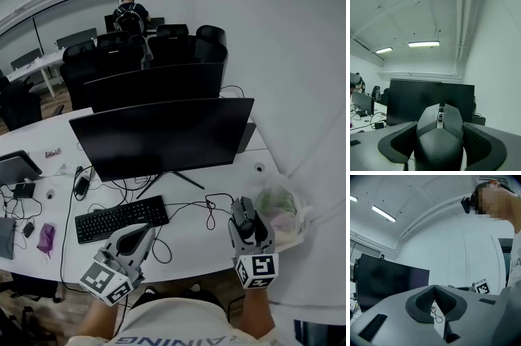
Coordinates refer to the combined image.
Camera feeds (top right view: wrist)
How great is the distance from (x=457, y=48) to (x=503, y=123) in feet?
8.401

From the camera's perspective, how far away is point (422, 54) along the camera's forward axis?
3.863 meters

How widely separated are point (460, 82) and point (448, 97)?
128.50 inches

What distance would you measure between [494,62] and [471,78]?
4.480 feet

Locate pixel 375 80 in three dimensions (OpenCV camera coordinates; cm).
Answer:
(-415.7, -37.1, 429.6)

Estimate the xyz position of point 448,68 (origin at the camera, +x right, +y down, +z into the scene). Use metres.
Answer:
(0.650, -0.850, 3.468)

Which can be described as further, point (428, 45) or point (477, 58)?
point (428, 45)

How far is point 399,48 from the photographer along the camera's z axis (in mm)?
3666

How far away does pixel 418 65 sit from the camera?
3881 mm

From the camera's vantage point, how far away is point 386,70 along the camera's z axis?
456.7 centimetres

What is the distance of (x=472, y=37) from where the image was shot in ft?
6.207

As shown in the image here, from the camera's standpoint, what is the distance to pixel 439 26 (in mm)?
2159

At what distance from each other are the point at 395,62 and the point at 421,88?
16.138 ft

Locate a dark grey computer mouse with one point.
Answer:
(439,147)

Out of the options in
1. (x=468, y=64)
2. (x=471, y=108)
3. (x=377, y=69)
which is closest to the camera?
(x=471, y=108)

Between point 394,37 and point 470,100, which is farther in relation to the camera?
point 394,37

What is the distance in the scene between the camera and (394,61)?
173.38 inches

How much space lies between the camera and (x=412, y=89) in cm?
48.0
